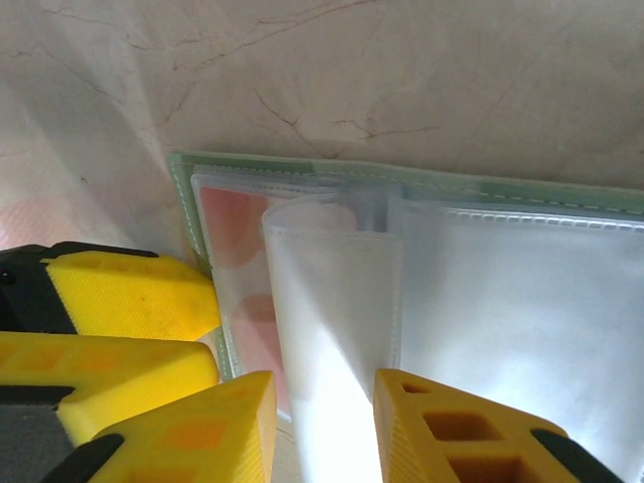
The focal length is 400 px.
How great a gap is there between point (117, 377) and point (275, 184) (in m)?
0.061

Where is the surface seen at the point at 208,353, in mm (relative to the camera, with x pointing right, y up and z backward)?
(-31, -32, -112)

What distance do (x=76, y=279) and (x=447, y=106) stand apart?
132 mm

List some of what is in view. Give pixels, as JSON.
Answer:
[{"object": "curled clear sleeve", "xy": [337, 302]}]

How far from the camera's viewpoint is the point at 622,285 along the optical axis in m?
0.070

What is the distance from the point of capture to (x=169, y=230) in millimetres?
164

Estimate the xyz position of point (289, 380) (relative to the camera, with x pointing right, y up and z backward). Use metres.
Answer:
(-0.008, -0.040, -0.114)

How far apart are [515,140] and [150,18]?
0.116 metres

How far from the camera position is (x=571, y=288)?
0.075m

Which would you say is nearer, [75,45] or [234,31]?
[234,31]

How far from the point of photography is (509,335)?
0.279 feet

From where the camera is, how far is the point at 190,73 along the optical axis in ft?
0.405

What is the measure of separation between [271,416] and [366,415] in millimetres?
31

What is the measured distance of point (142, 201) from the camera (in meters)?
0.168

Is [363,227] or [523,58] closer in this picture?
[523,58]

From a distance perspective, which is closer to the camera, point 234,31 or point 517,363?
point 517,363

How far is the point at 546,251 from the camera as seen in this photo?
75 mm

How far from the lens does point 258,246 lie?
0.115 m
